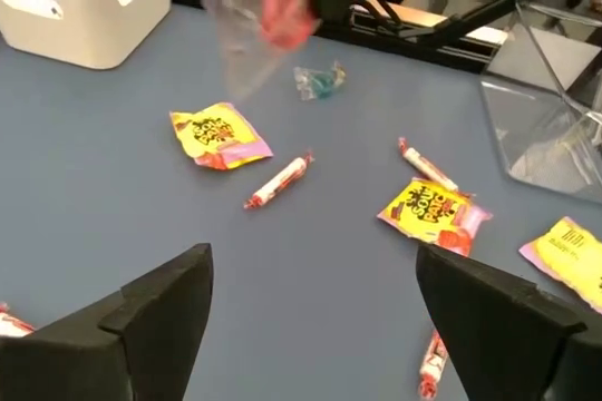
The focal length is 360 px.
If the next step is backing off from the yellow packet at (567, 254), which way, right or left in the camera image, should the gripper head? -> Left.
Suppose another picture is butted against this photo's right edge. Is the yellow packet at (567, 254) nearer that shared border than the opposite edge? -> Yes.
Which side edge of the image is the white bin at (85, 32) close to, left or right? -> Left.
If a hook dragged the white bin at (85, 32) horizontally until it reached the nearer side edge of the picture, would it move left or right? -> Left.
